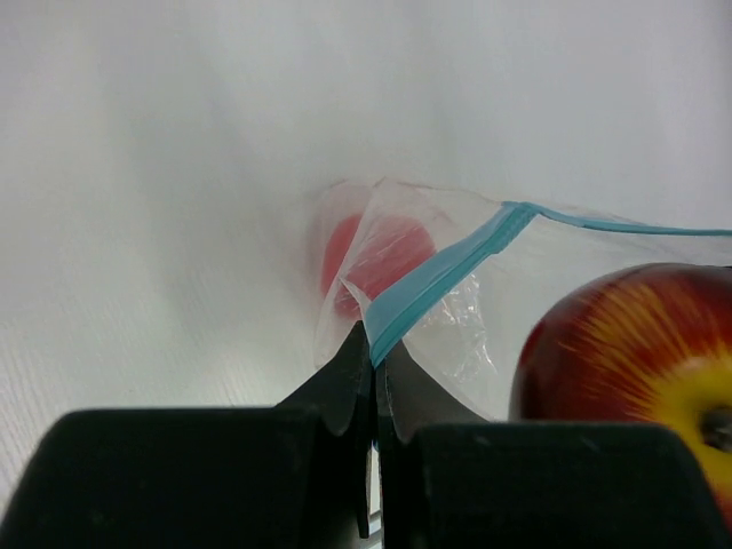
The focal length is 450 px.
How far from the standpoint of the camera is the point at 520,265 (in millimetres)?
405

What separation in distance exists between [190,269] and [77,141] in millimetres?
104

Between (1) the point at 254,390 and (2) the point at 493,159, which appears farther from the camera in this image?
(2) the point at 493,159

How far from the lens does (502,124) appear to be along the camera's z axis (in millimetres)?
391

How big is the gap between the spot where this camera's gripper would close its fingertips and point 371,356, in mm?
40

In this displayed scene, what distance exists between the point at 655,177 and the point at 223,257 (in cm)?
44.0

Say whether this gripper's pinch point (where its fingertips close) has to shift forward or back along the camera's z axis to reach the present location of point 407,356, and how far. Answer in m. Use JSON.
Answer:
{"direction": "back", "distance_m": 0.039}

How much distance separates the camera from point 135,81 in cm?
28.7

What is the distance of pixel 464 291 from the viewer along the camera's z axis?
0.38 m

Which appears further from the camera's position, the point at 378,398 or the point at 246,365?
the point at 246,365

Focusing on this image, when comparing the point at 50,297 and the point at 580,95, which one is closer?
the point at 50,297

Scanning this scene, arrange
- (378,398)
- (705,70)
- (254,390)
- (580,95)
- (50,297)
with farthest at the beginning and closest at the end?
(705,70), (580,95), (254,390), (50,297), (378,398)

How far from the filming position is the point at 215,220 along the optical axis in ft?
1.01

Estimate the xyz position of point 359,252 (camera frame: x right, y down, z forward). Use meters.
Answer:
(-0.009, -0.017, 0.338)

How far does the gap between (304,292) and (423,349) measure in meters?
0.11

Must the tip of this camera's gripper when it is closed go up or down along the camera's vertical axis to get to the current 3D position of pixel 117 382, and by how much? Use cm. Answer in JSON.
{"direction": "down", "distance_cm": 5.1}

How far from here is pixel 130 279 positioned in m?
0.29

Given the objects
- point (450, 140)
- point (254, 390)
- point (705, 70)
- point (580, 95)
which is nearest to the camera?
point (254, 390)

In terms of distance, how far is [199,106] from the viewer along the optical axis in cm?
30.2

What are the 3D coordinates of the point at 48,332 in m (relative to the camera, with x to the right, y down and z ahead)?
(-0.201, 0.036, 0.275)

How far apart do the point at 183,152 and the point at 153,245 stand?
0.07 metres

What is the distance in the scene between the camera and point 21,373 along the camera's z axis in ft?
0.89

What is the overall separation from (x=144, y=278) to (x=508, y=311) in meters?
0.29

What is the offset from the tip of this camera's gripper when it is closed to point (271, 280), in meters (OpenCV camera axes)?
(-0.074, -0.015, 0.175)

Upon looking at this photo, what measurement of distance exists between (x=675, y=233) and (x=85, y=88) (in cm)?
55.0

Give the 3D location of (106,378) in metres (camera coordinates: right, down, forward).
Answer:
(-0.172, 0.067, 0.288)

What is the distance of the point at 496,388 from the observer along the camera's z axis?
15.61 inches
